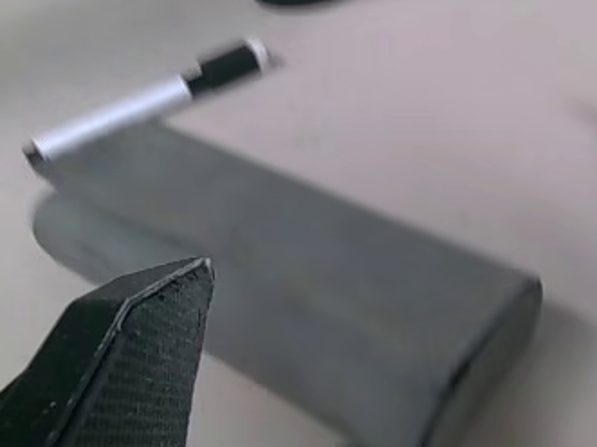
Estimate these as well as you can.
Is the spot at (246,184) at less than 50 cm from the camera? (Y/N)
Y
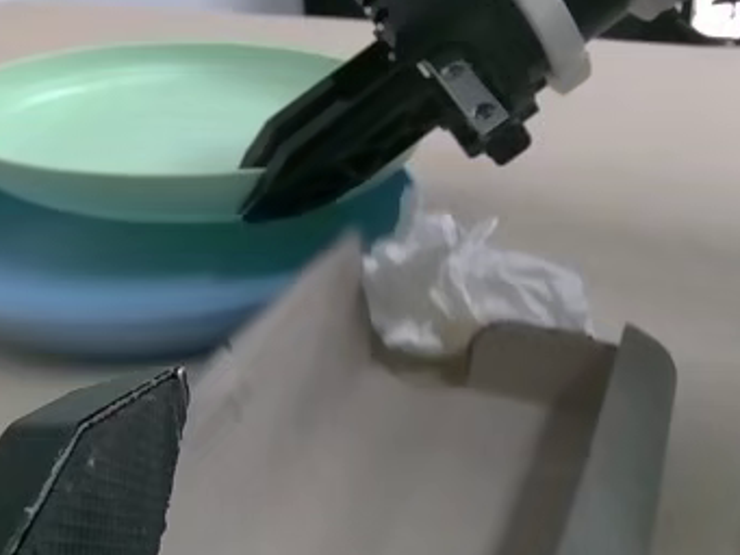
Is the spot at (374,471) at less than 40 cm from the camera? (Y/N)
Y
